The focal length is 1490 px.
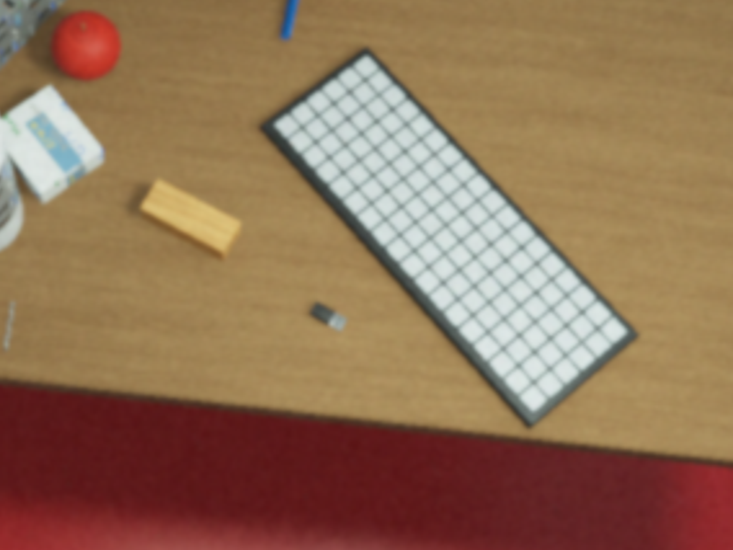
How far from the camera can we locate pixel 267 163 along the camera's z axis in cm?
135.5

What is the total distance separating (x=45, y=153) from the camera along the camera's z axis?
1.303m

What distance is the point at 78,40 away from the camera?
51.49 inches

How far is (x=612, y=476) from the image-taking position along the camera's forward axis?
81.60 inches

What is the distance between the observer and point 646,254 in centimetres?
137.1

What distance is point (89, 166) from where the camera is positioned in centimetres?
132.1

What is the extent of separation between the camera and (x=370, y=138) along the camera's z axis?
53.40 inches

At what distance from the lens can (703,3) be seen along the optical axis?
1.460 meters

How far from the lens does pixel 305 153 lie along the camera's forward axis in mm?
1344
